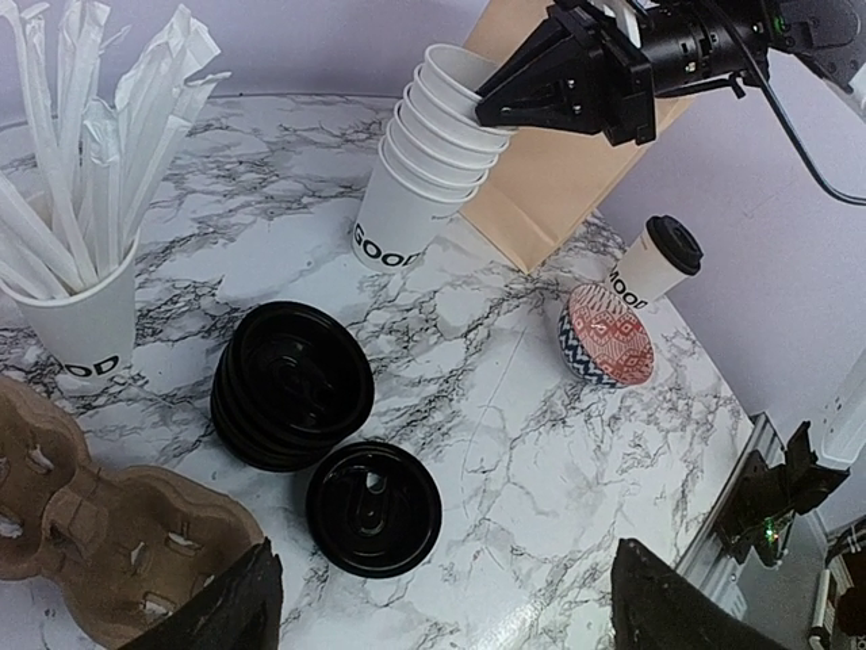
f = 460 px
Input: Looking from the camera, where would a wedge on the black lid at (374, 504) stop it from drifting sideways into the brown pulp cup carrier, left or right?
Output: left
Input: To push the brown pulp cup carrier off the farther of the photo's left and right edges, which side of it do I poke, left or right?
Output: left
